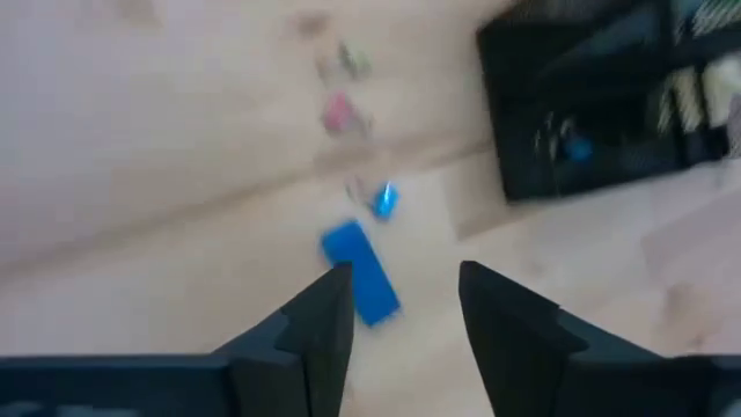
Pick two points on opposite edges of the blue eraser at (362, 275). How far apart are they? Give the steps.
Actual size ≈ 5.2 cm
Edge pixels: (335, 227), (385, 317)
Apparent size = sqrt((385 - 335)^2 + (317 - 227)^2) = 103 px
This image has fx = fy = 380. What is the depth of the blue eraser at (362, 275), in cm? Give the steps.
Depth = focal length * actual size / apparent size = 380 * 5.2 / 103 = 19.2 cm
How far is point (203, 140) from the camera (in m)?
0.166
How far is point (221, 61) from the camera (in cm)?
16.9
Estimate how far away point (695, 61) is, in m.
0.201
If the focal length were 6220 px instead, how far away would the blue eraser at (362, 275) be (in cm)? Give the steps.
Depth = focal length * actual size / apparent size = 6220 * 5.2 / 103 = 314.0 cm
